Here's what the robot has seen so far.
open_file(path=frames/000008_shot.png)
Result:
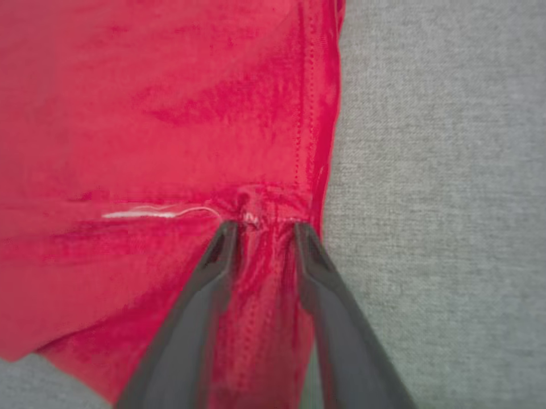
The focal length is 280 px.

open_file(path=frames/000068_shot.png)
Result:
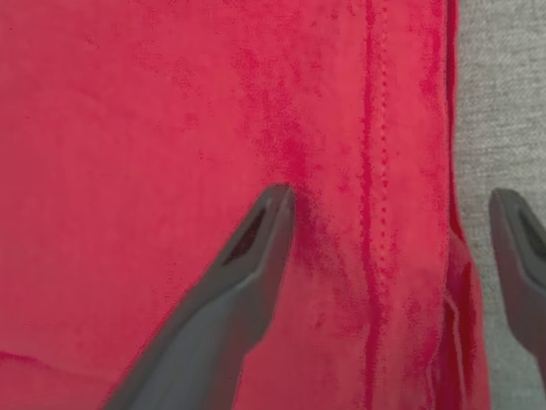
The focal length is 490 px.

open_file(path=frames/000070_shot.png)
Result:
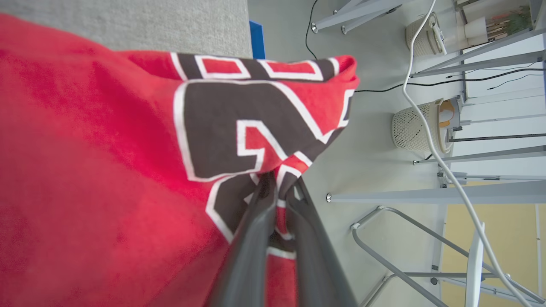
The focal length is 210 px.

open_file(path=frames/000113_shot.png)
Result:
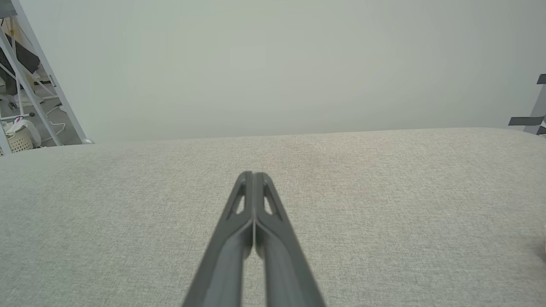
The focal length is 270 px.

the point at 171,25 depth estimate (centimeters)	50
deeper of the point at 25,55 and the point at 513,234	point at 25,55
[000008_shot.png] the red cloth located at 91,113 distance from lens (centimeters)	12
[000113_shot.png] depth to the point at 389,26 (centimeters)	49
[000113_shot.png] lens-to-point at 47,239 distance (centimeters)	27
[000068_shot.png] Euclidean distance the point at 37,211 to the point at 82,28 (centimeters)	5
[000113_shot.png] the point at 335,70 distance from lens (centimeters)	53
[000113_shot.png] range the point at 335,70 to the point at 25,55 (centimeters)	216
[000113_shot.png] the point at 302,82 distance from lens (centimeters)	55
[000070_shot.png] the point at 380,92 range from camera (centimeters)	134
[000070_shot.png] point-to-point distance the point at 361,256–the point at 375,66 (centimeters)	111
